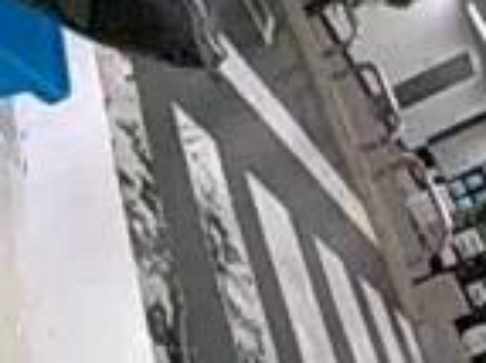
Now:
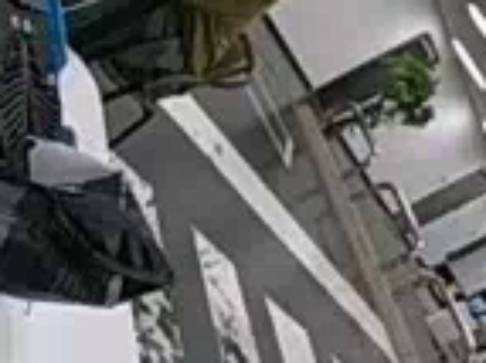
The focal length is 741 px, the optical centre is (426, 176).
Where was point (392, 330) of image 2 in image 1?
[372, 211]
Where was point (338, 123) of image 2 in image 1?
[320, 1]
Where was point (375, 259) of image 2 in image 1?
[355, 140]
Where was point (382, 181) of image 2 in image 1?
[364, 61]
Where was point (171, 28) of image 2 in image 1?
out of view
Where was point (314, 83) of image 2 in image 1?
out of view
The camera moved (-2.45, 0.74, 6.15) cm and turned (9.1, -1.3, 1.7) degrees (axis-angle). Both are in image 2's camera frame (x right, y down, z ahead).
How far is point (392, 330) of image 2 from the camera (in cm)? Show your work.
In image 1: (372, 211)
Lens distortion: small
Without the rotation = (372, 211) rotated by (-9.1, 1.3, -1.7) degrees = (391, 332)
Parallax in y = 332 − 330 = 2 px, too small to triangulate
Depth by eye ≈ 714.1 cm
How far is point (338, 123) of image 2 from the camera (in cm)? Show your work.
In image 1: (320, 1)
Lens distortion: small
Without the rotation = (320, 1) rotated by (-9.1, 1.3, -1.7) degrees = (336, 125)
Parallax in x = 336 − 338 = -2 px, too small to triangulate
Depth by eye ≈ 745.4 cm
